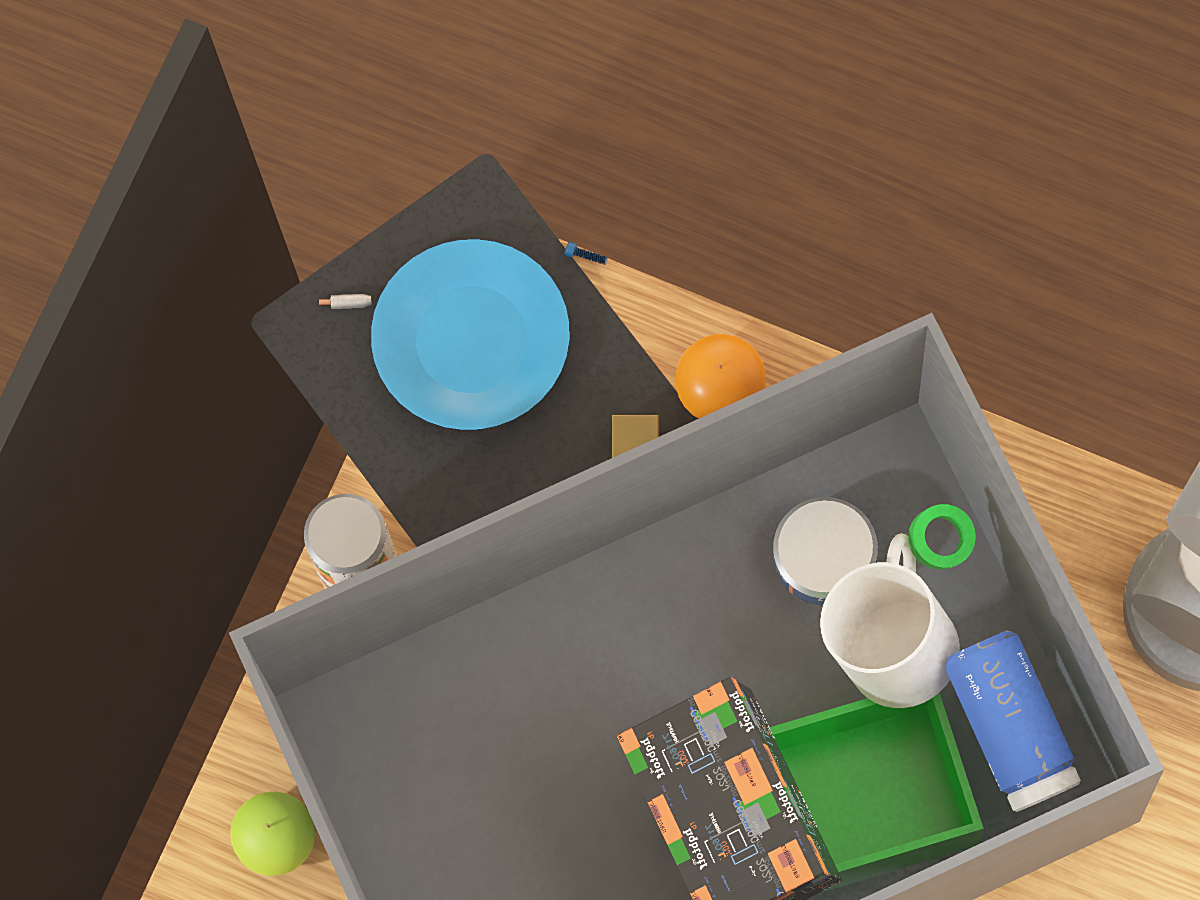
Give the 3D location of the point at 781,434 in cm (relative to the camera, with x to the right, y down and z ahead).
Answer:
(14.6, -1.2, 335.1)

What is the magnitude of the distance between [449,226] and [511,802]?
49.7cm

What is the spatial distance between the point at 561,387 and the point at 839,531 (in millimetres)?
269

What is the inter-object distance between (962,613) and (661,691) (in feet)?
0.835

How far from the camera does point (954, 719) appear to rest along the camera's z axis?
3.379m

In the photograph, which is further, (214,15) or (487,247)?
(214,15)

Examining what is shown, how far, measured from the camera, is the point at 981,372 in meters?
4.398

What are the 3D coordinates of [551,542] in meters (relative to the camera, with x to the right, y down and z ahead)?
(-0.039, 0.074, 3.344)

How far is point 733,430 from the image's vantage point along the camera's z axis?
3275mm

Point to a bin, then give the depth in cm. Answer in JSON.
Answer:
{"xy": [882, 785], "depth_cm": 336.4}

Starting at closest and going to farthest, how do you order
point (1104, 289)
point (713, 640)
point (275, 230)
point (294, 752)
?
point (294, 752) < point (713, 640) < point (275, 230) < point (1104, 289)

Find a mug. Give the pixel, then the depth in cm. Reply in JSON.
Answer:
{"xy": [889, 631], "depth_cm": 332.2}

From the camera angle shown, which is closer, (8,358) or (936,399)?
(936,399)

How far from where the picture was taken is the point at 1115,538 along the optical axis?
341.6cm

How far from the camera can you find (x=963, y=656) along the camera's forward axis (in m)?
3.238

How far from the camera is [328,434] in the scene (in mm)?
4409

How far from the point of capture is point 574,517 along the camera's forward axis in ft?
10.842

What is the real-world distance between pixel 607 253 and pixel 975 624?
1148 millimetres

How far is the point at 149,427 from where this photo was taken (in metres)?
3.725
